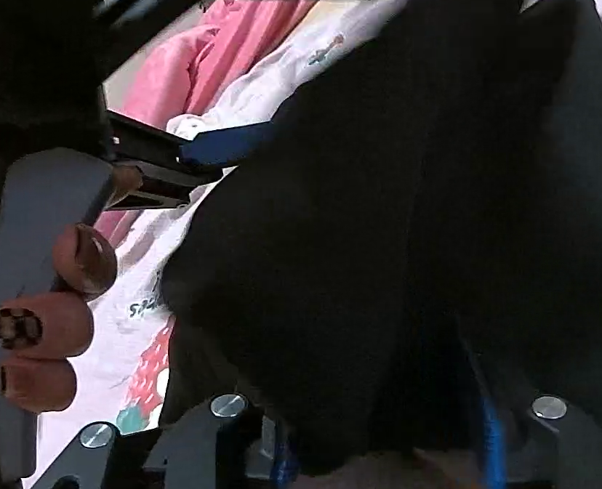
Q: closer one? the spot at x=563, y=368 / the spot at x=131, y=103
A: spot at x=563, y=368
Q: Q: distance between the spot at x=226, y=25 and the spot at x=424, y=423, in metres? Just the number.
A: 1.17
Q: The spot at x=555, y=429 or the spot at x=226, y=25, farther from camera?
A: spot at x=226, y=25
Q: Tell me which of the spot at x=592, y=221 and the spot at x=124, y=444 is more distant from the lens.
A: spot at x=592, y=221
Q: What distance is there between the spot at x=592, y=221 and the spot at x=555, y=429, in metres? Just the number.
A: 0.08
